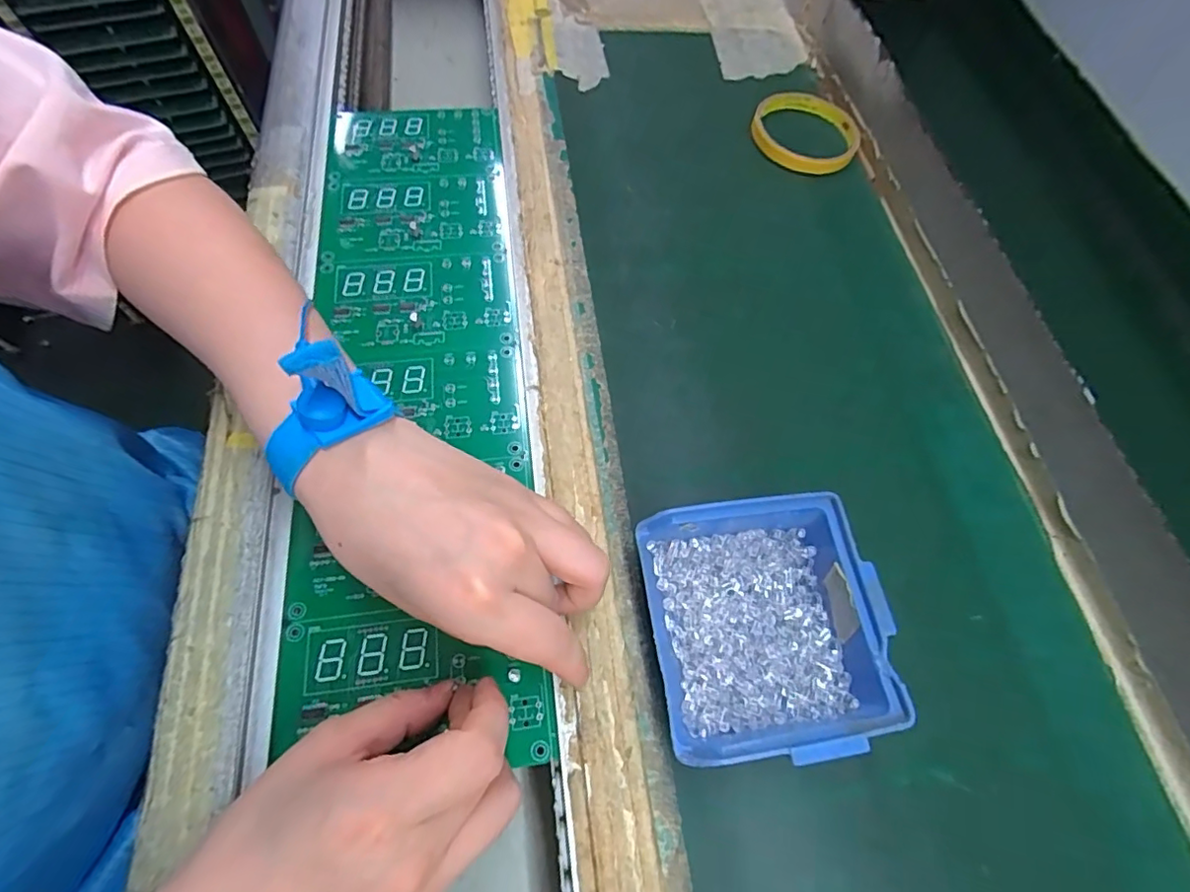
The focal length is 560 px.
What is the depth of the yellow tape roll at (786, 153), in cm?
44.7
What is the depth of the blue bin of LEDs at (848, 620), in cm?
25.4
